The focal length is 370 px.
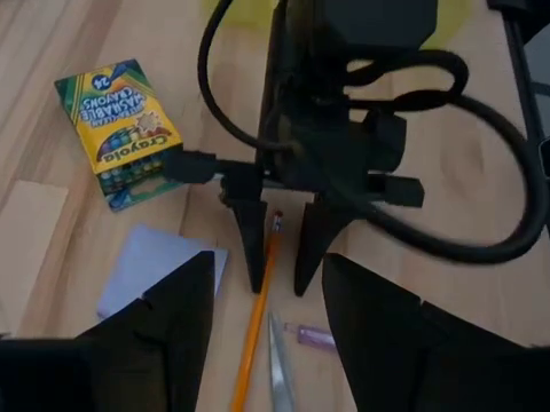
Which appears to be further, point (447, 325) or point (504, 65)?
point (504, 65)

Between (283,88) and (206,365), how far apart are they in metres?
0.20

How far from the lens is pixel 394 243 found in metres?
0.33

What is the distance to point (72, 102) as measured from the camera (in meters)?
0.29

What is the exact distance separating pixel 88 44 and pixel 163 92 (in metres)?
0.09

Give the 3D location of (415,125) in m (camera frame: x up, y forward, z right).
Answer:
(0.083, 0.395, 0.143)

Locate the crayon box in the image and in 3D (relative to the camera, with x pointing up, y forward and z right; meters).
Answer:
(118,132), at (0.059, 0.287, -0.125)

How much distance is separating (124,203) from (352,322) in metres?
0.25

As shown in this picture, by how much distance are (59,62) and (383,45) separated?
0.30 m

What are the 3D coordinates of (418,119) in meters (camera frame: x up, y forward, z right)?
(0.089, 0.399, 0.148)

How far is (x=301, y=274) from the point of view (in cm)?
28.3

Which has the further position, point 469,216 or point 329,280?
point 469,216

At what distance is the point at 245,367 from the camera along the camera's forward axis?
0.26 metres

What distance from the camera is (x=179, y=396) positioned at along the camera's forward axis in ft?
0.22

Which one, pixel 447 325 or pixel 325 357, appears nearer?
pixel 447 325

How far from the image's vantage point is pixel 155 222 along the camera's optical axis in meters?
0.29

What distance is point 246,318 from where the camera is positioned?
27.7 cm

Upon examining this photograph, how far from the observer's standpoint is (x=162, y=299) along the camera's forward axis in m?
0.07
